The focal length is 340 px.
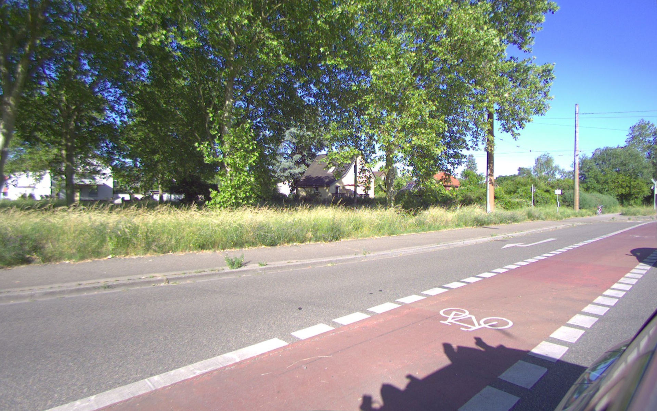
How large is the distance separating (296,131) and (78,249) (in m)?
20.2

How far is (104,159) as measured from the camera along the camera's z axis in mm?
45517

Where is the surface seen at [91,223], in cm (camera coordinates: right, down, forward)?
(-556, 50, 812)

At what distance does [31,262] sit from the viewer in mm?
7236

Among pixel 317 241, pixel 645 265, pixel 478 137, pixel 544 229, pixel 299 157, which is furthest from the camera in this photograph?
pixel 299 157

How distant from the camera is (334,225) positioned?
1153 cm

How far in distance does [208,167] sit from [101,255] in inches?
1607

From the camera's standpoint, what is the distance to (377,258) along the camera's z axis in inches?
359

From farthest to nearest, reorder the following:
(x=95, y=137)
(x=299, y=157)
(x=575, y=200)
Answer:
(x=299, y=157) → (x=575, y=200) → (x=95, y=137)

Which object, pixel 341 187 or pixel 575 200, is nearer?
pixel 575 200

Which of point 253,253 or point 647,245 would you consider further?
point 647,245

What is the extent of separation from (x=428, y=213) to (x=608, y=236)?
7.27 metres

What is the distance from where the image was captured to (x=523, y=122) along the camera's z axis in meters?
18.8

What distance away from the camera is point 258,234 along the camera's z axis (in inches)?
399

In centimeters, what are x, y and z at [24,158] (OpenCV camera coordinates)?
(-3578, -492, 4060)

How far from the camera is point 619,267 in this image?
7.63 m

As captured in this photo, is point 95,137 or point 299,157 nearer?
point 95,137

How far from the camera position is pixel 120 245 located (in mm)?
8390

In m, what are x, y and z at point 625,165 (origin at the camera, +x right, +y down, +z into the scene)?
(47.48, -5.48, 53.59)

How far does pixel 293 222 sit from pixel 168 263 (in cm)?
422

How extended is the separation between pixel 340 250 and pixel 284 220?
2.45m

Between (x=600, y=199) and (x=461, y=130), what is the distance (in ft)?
97.4

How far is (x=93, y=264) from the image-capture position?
7.34 meters
